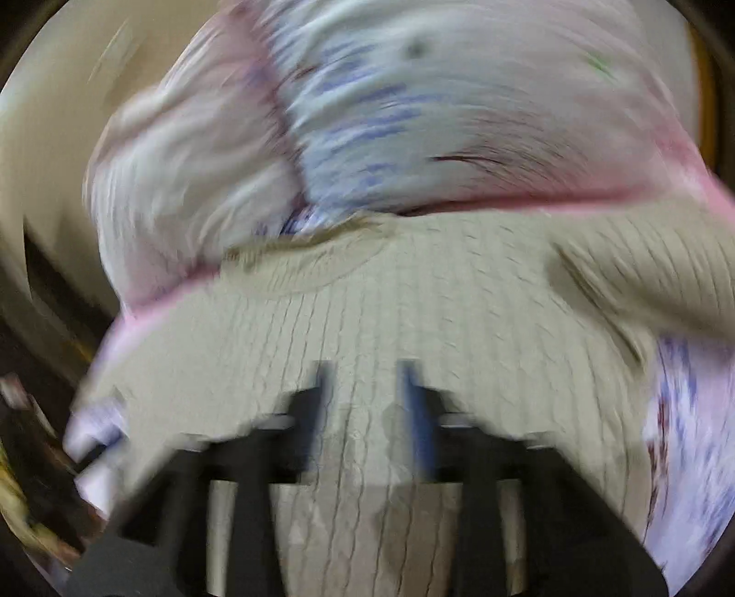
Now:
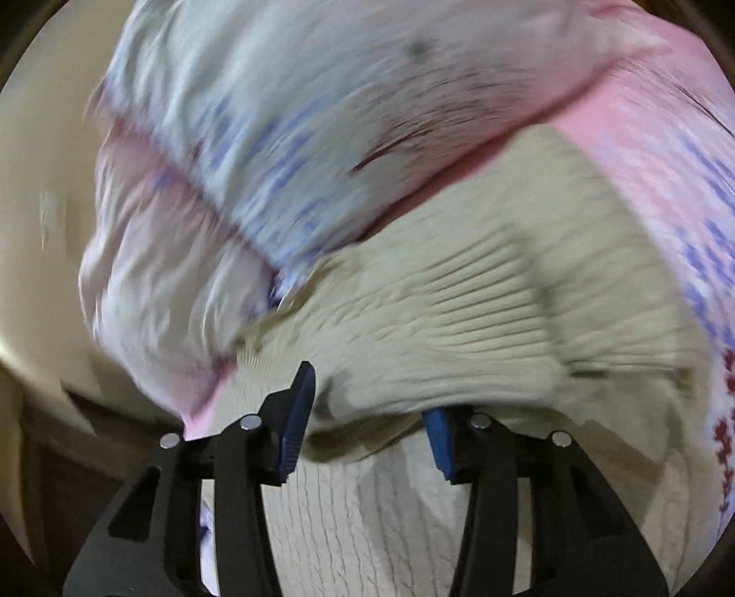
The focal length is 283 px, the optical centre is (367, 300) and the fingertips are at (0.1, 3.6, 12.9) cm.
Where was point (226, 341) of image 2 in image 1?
[222, 245]
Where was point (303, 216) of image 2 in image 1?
[368, 171]
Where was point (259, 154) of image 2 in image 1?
[368, 104]
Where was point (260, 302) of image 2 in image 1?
[276, 225]
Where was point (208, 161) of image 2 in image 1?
[313, 84]
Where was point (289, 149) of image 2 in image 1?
[395, 115]
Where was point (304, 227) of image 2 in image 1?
[362, 179]
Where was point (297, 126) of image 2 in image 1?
[414, 103]
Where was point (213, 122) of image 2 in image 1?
[345, 57]
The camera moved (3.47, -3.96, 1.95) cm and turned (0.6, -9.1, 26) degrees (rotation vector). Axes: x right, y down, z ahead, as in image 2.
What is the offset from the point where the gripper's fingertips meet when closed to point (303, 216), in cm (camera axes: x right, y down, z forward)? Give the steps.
Match in image 1: (368, 171)
Lens distortion: small
With the camera's turn undone = (368, 171) rotated by (-0.6, 9.1, -26) degrees = (356, 177)
Parallax in x = 356 - 303 = 53 px
Pixels from centre = 356 - 367 = -11 px
Depth = (focal length × move right - pixels from centre × move ahead) / parallax = (283 × 3.47 - (-11) × 1.95) / 53 = (982.01 - (-21.45)) / 53 = 1003.46 / 53 = 18.9 cm
Right of the camera ≈ -4.5 cm
Down from the camera ≈ -5.9 cm
From the fingertips = (right, down, depth) - fingertips = (-4.5, -5.9, 18.9) - (0.1, 3.6, 12.9) = (-4.6, -9.5, 6.0) cm
Is that point where the fingertips would close? no
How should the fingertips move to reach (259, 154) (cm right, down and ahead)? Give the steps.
Match in image 1: (368, 104)
Lens distortion: large, but it has little effect on this depth
With the camera's turn undone = (368, 104) rotated by (-0.6, 9.1, -26) degrees = (327, 120)
Parallax in x = 327 - 259 = 68 px
Pixels from centre = 327 - 367 = -40 px
Depth = (focal length × move right - pixels from centre × move ahead) / parallax = (283 × 3.47 - (-40) × 1.95) / 68 = (982.01 - (-78)) / 68 = 1060.01 / 68 = 15.6 cm
Right of the camera ≈ -7.0 cm
Down from the camera ≈ -9.4 cm
From the fingertips = (right, down, depth) - fingertips = (-7.0, -9.4, 15.6) - (0.1, 3.6, 12.9) = (-7.1, -13.0, 2.7) cm
Is that point where the fingertips would close? no
